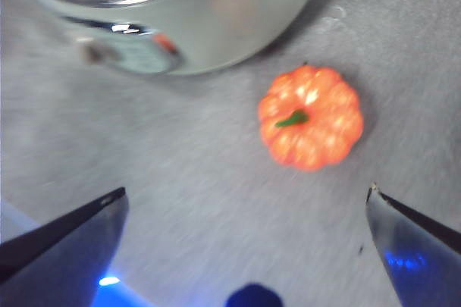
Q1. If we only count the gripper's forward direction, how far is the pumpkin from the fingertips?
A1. Roughly 12.7 cm

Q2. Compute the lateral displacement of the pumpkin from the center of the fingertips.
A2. Right by 4.7 cm

